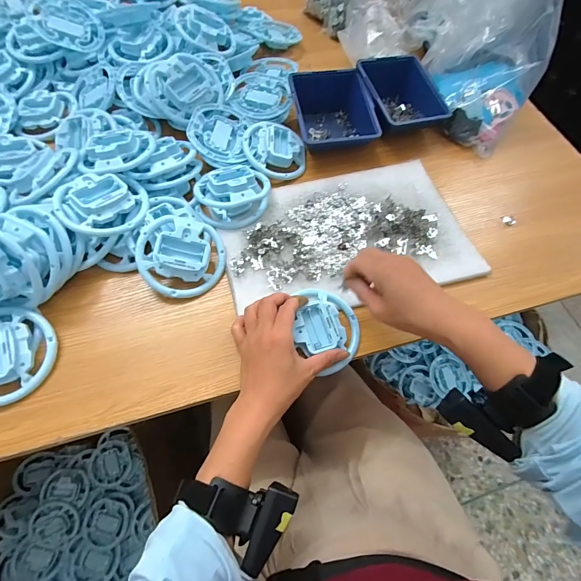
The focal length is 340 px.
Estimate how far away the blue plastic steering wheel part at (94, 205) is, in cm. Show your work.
Opposite edges: (52, 205), (148, 205)
Actual span ≈ 12.0 cm
Span in pixels = 148 − 52 = 96 px
Distance = focal length × actual span / span in pixels = 340 × 12.0 / 96 = 42.5 cm
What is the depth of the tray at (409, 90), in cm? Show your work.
Opposite edges: (389, 57), (419, 128)
Actual span ≈ 12.9 cm
Span in pixels = √((419 − 389)² + (128 − 57)²) = 77 px
Distance = focal length × actual span / span in pixels = 340 × 12.9 / 77 = 57.0 cm
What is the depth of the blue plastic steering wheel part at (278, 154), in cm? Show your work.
Opposite edges: (243, 151), (305, 151)
Actual span ≈ 9.4 cm
Span in pixels = 305 − 243 = 62 px
Distance = focal length × actual span / span in pixels = 340 × 9.4 / 62 = 51.5 cm
